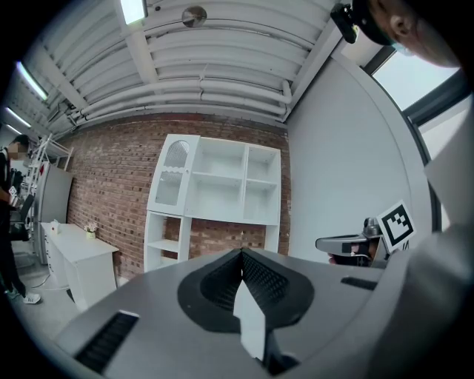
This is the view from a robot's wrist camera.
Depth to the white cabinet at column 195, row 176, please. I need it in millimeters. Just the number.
860

